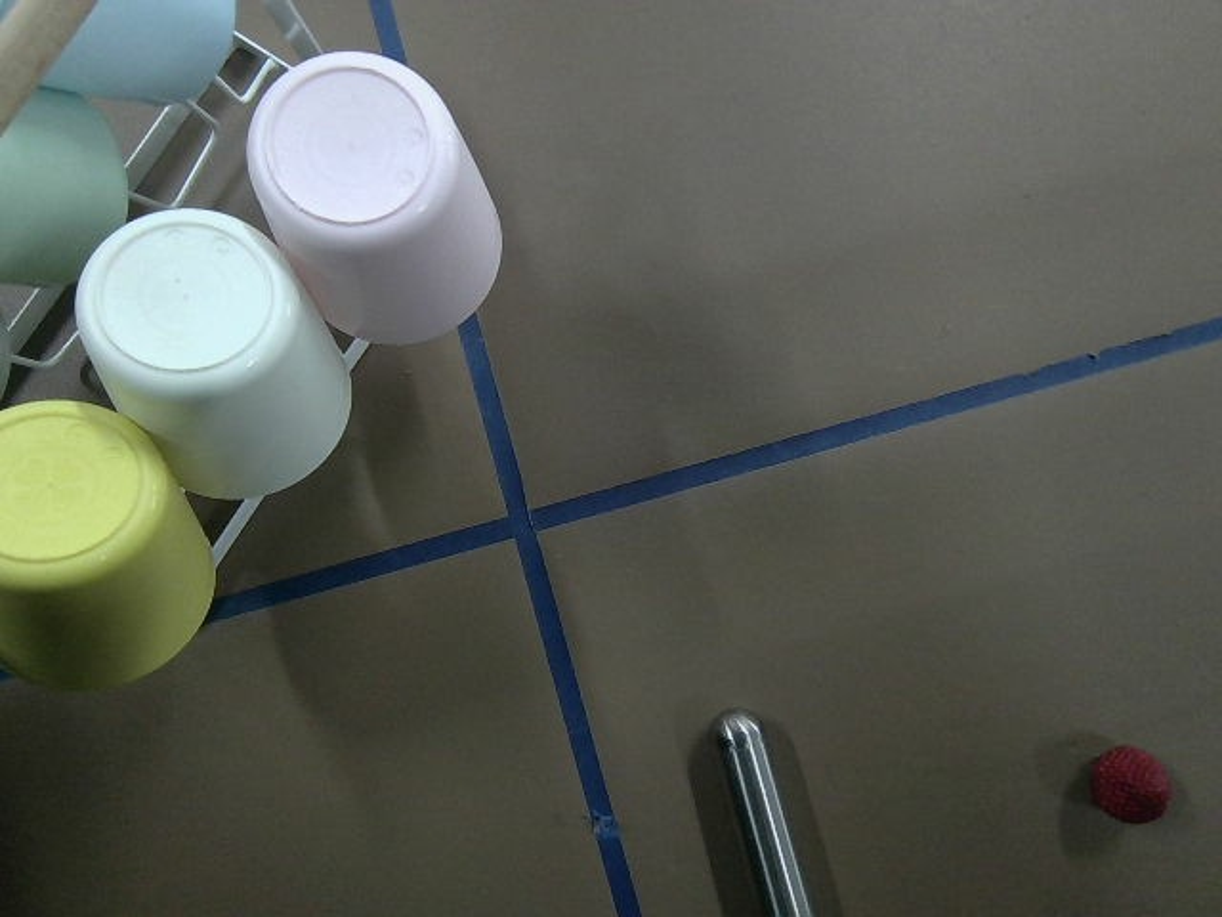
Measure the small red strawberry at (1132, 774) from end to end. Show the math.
True size ≈ 3.0 cm
Opposite edges: (1132, 747), (1132, 822)
Apparent size = 822 - 747 = 75 px
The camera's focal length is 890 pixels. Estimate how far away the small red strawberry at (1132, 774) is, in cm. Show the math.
Depth = focal length × true size / apparent size = 890 × 3.0 / 75 = 35.6 cm
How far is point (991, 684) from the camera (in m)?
0.387
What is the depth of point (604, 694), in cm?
38.5
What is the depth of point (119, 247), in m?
0.238
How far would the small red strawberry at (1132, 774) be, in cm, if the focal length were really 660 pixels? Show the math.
Depth = focal length × true size / apparent size = 660 × 3.0 / 75 = 26.4 cm
